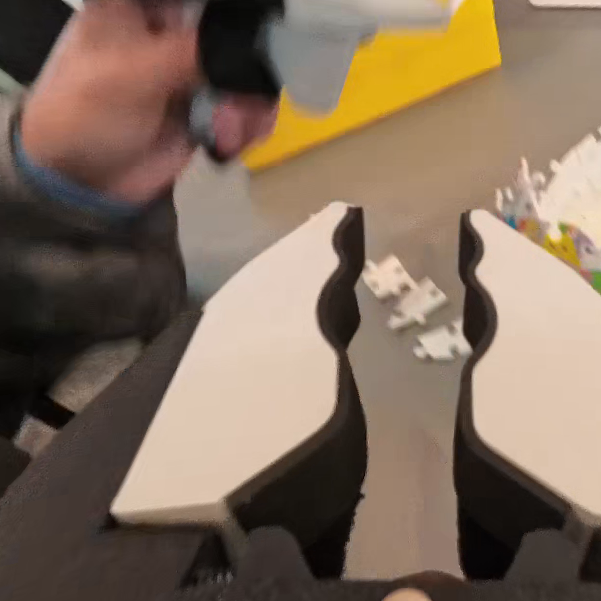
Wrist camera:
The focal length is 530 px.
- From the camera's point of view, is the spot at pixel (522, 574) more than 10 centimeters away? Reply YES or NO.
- NO
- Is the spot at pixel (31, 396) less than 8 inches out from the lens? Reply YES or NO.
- NO
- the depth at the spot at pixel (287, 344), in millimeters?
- 88 millimeters
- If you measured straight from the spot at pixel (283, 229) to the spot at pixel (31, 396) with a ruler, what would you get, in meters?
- 0.206 meters
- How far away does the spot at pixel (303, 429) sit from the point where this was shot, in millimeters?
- 75 millimeters
